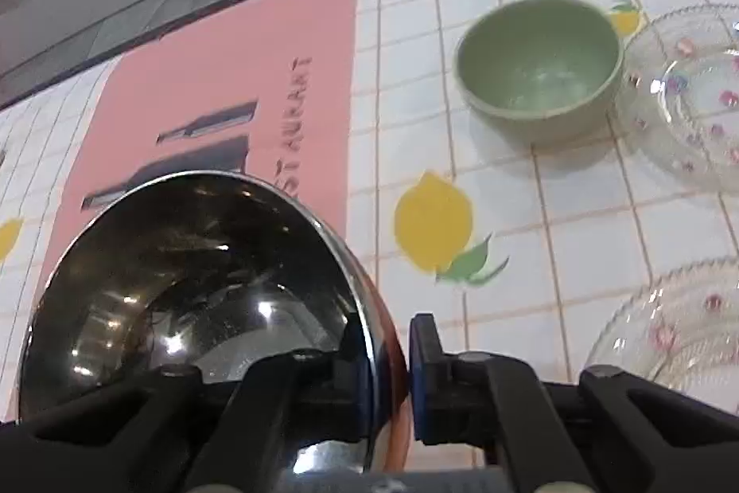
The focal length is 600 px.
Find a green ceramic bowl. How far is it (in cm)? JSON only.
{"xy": [540, 64], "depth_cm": 36.5}
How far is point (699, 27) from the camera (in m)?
0.356
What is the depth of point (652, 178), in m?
0.317
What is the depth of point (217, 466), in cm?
6.3
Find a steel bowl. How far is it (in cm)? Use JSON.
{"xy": [208, 269], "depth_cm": 17.3}
